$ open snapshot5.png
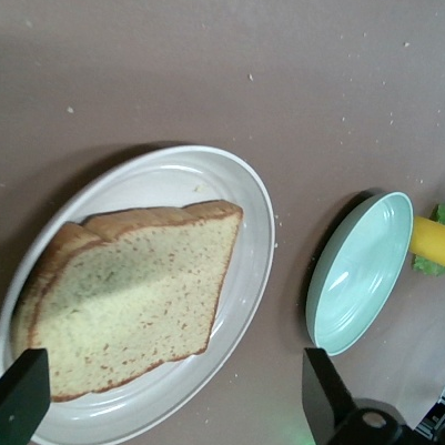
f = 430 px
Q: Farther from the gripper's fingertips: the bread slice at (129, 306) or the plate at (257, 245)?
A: the plate
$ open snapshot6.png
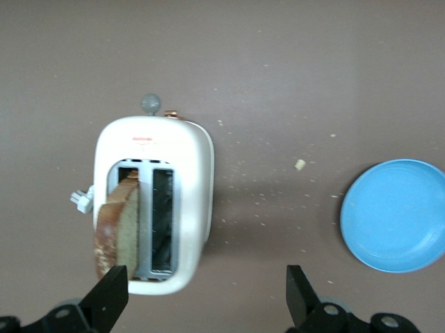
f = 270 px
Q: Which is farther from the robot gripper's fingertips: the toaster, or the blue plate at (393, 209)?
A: the blue plate
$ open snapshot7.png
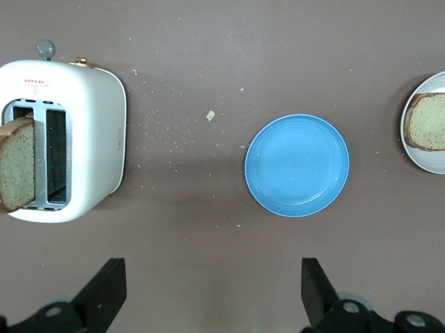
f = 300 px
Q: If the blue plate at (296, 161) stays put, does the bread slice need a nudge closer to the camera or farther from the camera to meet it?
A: farther
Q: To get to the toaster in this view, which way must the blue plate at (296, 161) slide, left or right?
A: left
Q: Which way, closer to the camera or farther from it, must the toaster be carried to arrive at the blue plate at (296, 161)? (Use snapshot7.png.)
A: farther
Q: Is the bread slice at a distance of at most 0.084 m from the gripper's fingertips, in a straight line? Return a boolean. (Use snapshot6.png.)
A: false
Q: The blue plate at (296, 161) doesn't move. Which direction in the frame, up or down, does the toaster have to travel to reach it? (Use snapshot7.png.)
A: down
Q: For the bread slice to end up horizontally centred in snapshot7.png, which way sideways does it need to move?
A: right
